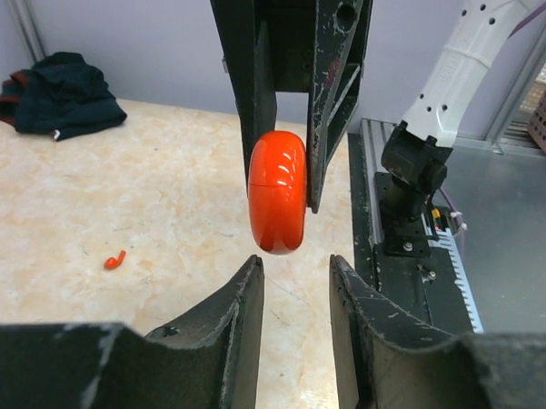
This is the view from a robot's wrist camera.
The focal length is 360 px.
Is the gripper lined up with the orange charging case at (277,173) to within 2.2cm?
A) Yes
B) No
B
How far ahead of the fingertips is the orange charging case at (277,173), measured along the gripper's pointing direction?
10mm
